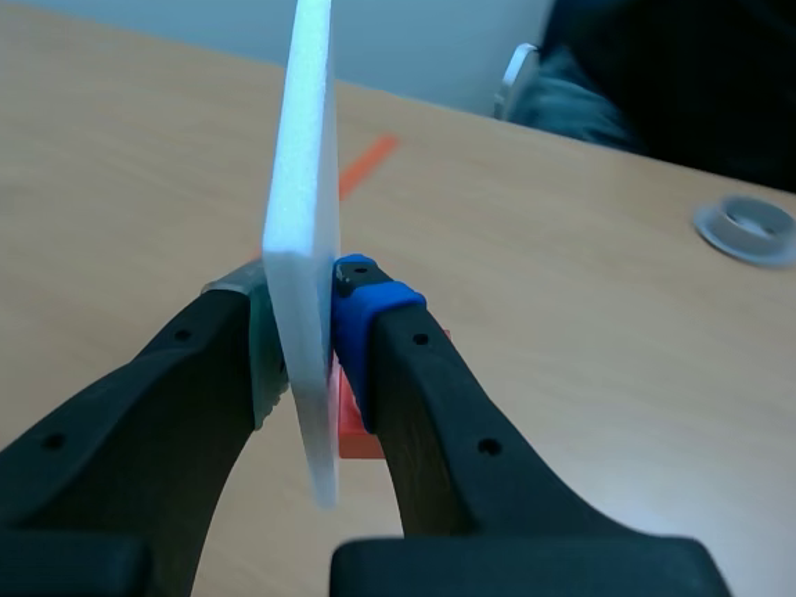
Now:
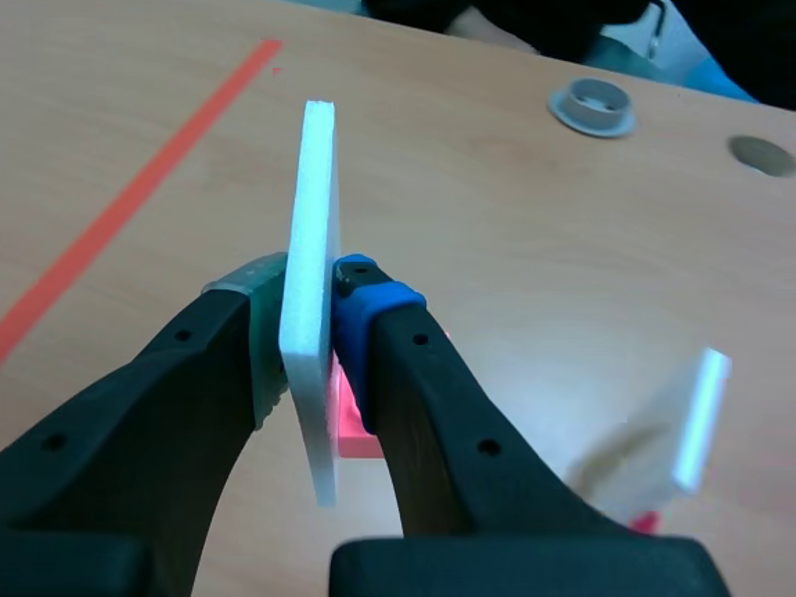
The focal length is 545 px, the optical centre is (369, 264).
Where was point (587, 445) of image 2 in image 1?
out of view
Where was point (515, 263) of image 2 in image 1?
[655, 413]
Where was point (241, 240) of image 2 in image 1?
hidden
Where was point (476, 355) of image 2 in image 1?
hidden
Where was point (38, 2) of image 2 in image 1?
[180, 91]
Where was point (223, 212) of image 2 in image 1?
hidden
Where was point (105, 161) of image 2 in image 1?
[214, 249]
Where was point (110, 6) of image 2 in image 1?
[242, 97]
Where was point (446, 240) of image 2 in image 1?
[570, 374]
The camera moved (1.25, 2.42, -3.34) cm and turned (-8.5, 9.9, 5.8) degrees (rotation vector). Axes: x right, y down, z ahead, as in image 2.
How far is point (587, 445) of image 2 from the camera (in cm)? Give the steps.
Match in image 1: out of view, so can't triangulate
Depth by eye ≈ 29.3 cm
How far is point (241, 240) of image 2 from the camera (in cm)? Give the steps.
Match in image 1: hidden, so can't triangulate
Depth by eye ≈ 36.7 cm
